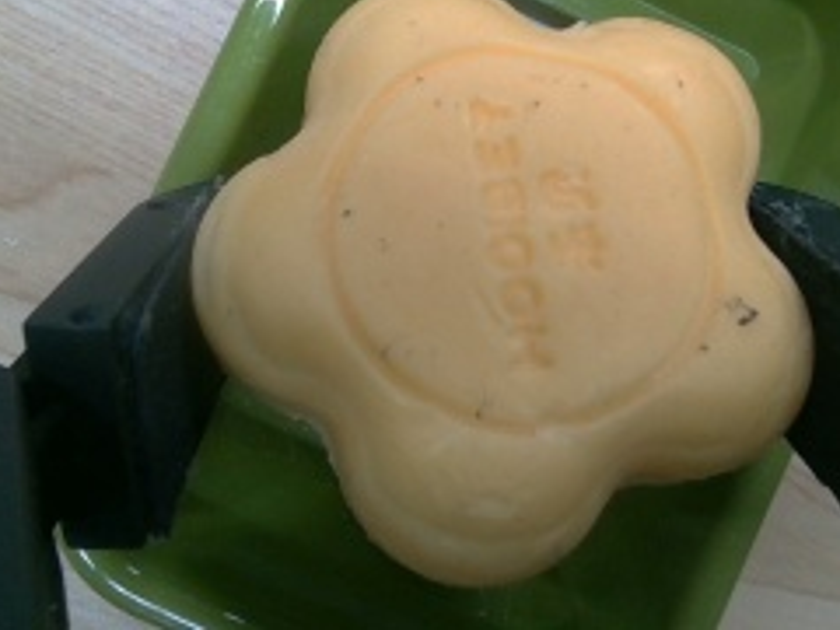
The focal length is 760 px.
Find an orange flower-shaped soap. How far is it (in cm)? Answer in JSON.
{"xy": [495, 288], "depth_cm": 6.6}
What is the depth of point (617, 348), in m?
0.066
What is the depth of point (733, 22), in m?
0.124
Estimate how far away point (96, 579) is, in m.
0.090
